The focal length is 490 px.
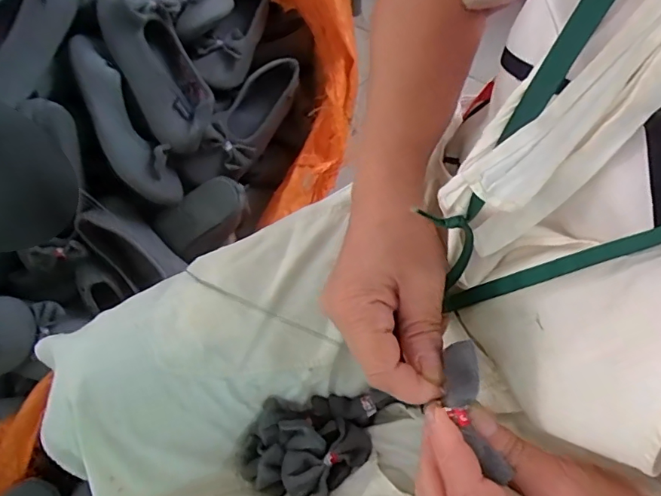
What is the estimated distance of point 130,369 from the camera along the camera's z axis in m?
0.35

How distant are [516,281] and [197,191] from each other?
516 millimetres

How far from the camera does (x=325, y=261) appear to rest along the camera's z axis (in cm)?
39.0

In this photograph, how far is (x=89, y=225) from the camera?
642 mm

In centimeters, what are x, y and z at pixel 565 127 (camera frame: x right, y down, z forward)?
(9.0, -4.6, 18.6)

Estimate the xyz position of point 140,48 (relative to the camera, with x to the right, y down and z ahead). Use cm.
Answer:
(-25.0, -26.3, 64.0)

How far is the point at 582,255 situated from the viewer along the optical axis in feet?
0.69

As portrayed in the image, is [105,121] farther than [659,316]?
Yes

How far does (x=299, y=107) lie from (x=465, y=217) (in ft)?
2.03

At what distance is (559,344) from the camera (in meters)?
0.23

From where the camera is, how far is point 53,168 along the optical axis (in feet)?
2.08

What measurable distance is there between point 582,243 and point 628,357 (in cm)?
5.2

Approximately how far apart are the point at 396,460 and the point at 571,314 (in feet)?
0.66

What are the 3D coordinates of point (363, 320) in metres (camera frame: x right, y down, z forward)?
(0.017, 0.038, 0.256)

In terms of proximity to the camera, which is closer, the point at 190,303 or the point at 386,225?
the point at 386,225

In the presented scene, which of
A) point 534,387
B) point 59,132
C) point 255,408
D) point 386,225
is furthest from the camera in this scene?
point 59,132

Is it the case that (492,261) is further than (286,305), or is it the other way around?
(286,305)

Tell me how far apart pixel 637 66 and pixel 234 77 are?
63.9cm

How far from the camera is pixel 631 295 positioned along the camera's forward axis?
0.631ft

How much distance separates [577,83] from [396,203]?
0.407 feet

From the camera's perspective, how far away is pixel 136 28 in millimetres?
637

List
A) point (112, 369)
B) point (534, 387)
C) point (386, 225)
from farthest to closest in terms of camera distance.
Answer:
point (112, 369) > point (386, 225) > point (534, 387)

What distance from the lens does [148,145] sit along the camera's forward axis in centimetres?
64.1
